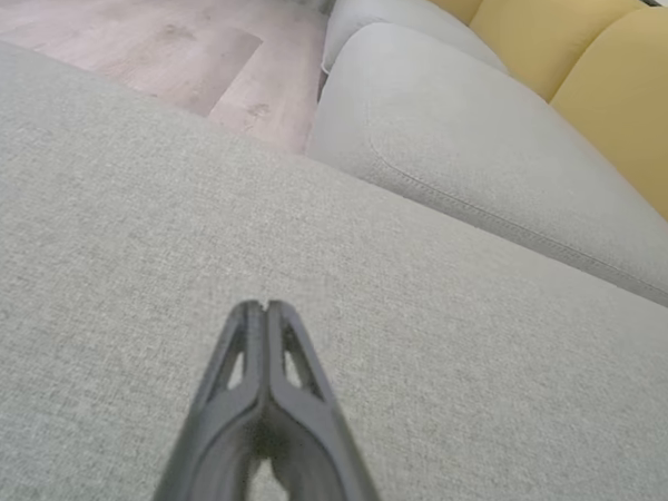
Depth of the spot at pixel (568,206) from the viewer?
704 mm

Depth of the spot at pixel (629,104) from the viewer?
1279 mm

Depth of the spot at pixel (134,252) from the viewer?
228 mm

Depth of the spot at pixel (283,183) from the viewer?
358 mm

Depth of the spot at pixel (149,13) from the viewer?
1883 mm

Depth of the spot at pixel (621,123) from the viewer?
1267 mm

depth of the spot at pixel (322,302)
259 mm

